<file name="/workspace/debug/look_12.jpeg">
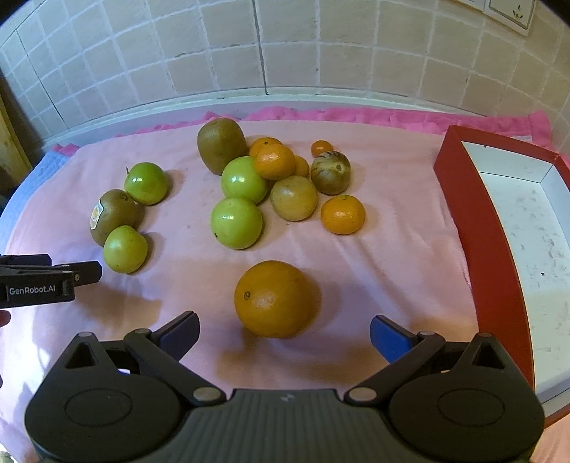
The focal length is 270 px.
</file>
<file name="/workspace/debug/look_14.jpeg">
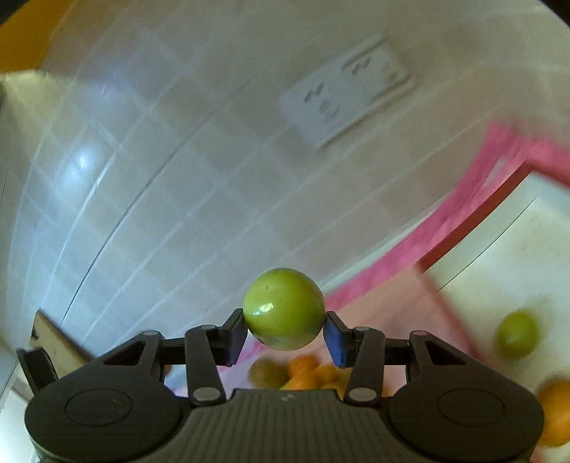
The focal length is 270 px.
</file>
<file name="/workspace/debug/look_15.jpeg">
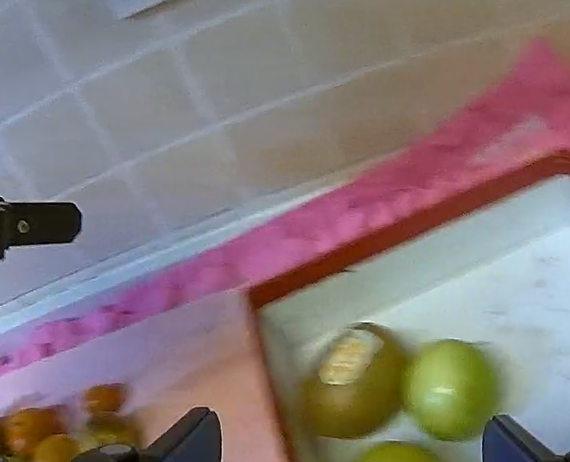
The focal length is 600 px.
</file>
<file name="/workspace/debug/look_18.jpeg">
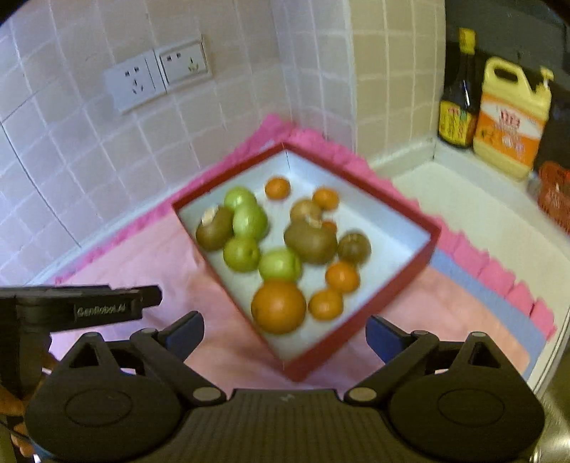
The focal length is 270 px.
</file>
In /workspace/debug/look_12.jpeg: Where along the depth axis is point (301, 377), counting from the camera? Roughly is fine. 19 centimeters
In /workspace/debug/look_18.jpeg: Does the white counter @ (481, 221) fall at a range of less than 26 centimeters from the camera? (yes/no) no
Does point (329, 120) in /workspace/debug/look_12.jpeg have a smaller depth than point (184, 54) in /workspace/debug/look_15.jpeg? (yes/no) yes
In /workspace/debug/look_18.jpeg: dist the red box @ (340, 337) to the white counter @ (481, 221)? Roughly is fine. 36 centimeters
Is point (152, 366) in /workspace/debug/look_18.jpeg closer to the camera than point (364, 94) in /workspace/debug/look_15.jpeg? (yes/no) yes
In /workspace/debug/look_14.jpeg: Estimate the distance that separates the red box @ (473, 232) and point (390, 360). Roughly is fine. 27 centimeters
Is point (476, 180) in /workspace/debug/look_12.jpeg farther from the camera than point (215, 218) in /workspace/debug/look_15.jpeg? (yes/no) no
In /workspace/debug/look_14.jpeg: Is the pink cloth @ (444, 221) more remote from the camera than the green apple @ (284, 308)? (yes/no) yes
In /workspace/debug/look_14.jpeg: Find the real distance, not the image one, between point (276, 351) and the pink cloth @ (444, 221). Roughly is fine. 34 centimeters
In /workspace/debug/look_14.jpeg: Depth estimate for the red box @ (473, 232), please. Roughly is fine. 27 centimeters
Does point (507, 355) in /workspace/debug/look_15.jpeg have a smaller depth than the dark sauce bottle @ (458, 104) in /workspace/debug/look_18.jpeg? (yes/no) yes
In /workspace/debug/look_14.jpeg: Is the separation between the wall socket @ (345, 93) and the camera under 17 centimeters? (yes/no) no
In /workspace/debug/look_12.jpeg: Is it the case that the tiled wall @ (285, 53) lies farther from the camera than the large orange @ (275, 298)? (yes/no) yes
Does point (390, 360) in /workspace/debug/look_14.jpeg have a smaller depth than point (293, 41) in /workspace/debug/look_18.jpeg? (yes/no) yes
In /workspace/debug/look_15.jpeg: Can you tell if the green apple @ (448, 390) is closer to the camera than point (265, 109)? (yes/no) yes
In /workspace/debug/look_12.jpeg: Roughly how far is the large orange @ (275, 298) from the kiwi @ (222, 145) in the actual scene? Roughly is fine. 18 centimeters
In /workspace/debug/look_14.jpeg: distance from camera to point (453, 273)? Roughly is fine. 29 centimeters
